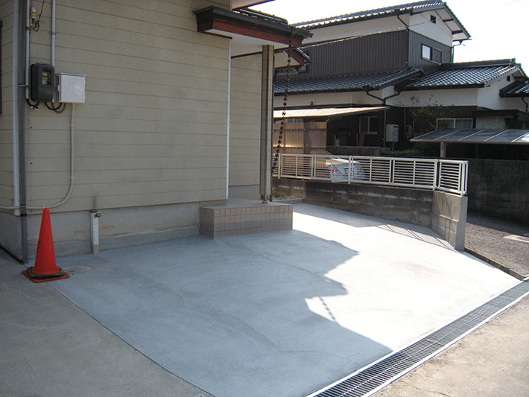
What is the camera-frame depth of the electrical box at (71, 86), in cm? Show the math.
Edge pixels: (71, 73), (71, 103)
Real size across the line of sight ≈ 33.0 cm
Size in pixels = 103 − 73 = 30 px
Focal length ≈ 540 px
Distance from the camera = focal length × real size ÷ size in pixels = 540 × 33.0 ÷ 30 = 594.0 cm
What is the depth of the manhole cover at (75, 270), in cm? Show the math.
Edge pixels: (64, 271), (91, 268)
Real size across the line of sight ≈ 28.9 cm
Size in pixels = √((91 − 64)² + (271 − 268)²) = 27 px
Distance from the camera = focal length × real size ÷ size in pixels = 540 × 28.9 ÷ 27 = 578.0 cm
